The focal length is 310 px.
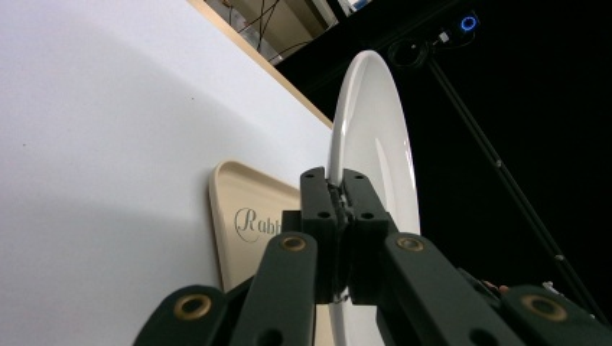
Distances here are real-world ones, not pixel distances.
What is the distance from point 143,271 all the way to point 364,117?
165mm

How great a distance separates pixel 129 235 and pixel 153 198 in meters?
0.032

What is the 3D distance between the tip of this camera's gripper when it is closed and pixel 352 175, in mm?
24

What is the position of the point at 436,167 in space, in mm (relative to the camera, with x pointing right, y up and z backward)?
(561, 23, -1345)

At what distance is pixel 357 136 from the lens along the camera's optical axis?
0.213 m

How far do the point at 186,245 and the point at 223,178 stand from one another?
0.074 m

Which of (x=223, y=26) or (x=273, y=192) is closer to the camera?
(x=273, y=192)

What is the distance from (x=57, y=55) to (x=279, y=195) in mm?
212

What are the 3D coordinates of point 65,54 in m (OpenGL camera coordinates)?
(-0.143, 0.071, -0.185)

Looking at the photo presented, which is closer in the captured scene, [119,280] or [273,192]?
[119,280]

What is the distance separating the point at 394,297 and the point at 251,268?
0.611 ft

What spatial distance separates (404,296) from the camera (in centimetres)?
6.1

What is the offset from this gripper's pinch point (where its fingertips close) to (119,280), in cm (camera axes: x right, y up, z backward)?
(-10.1, -4.5, -3.9)

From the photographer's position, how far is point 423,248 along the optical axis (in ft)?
0.231

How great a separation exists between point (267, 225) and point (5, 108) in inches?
7.61

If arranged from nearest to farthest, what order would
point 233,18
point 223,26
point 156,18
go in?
point 156,18
point 223,26
point 233,18

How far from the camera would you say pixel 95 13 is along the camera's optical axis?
0.222m

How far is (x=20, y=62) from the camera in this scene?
0.160 meters

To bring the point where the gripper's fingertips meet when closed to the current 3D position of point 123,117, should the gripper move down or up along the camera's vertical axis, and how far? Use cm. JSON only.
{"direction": "up", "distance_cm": 4.4}

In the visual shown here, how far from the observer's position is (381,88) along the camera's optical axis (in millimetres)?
223

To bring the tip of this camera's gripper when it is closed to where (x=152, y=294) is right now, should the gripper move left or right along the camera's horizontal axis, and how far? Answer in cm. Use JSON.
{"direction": "left", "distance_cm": 9.0}

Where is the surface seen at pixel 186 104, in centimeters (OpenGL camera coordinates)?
(-10.3, 5.9, -26.9)

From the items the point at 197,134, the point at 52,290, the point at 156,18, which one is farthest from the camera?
the point at 156,18

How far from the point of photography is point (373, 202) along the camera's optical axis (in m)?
0.094

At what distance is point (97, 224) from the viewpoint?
0.156 m

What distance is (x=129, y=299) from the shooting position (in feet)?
0.500

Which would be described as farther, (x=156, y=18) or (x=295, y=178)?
(x=295, y=178)
